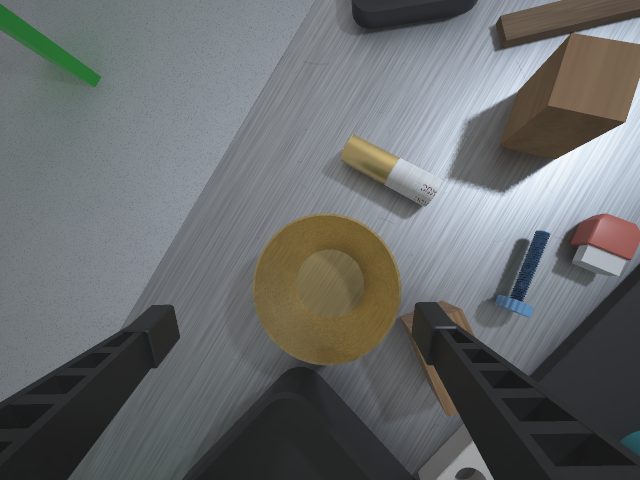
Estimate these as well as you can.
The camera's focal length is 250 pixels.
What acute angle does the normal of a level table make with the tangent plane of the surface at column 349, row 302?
Approx. 89°.

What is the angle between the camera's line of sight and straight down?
Approx. 10°.

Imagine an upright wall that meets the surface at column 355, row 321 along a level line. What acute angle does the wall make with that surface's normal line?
Approx. 56°.

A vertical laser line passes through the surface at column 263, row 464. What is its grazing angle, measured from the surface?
Approx. 90°.

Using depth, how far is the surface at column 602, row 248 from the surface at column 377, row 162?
Approx. 0.15 m.

